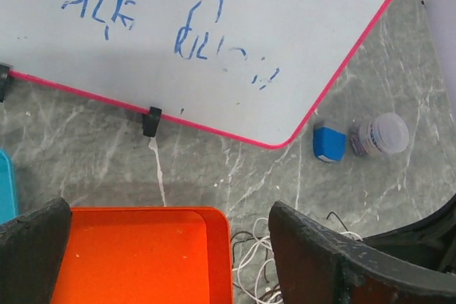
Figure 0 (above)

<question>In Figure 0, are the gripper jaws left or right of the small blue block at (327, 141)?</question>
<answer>left</answer>
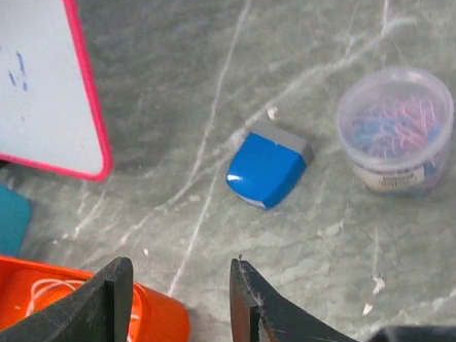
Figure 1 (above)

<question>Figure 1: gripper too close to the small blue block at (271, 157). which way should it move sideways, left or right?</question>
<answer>left</answer>
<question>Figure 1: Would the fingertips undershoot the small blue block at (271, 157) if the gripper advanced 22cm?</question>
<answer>Nope</answer>
